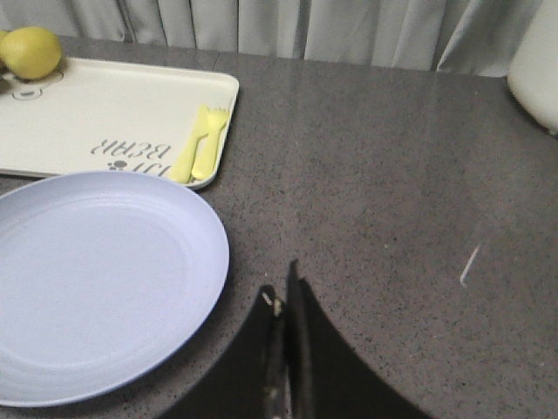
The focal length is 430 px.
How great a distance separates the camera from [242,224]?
420mm

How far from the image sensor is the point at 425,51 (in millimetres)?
697

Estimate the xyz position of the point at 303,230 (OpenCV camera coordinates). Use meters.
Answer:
(0.027, 0.030, 0.420)

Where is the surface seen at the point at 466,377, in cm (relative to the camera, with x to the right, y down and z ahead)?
(14.0, 13.1, 31.9)

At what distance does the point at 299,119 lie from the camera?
57.6 cm

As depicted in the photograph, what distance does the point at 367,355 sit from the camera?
1.071ft

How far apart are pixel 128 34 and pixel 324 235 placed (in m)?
0.525

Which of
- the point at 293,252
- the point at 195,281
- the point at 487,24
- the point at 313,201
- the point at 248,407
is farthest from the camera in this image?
the point at 487,24

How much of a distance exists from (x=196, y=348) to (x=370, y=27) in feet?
1.859

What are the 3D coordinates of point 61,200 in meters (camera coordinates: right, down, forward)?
(-0.200, 0.001, 0.403)

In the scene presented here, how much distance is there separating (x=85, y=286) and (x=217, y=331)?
0.379ft

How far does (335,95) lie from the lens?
2.082 ft

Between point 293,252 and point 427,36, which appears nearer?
point 293,252

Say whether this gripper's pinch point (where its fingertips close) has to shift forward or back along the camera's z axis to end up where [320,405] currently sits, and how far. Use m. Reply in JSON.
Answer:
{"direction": "back", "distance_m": 0.053}

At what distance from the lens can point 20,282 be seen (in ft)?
1.146

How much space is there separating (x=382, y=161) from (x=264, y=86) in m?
0.225

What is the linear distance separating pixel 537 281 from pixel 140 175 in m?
0.381

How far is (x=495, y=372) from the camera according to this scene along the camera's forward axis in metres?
0.324

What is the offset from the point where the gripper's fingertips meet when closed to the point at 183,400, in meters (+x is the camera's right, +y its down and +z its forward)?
(-0.017, -0.001, -0.050)

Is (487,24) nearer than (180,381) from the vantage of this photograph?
No

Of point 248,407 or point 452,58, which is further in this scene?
point 452,58

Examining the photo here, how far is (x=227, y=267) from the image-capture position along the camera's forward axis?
1.109 feet

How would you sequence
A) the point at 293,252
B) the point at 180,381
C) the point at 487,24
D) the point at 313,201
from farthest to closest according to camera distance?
1. the point at 487,24
2. the point at 313,201
3. the point at 293,252
4. the point at 180,381

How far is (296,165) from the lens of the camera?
19.62 inches

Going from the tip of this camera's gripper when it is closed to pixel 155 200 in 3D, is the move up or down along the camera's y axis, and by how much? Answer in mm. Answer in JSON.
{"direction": "up", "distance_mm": 31}

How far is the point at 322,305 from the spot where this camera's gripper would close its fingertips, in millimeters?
249

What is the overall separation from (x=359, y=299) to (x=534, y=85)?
0.420m
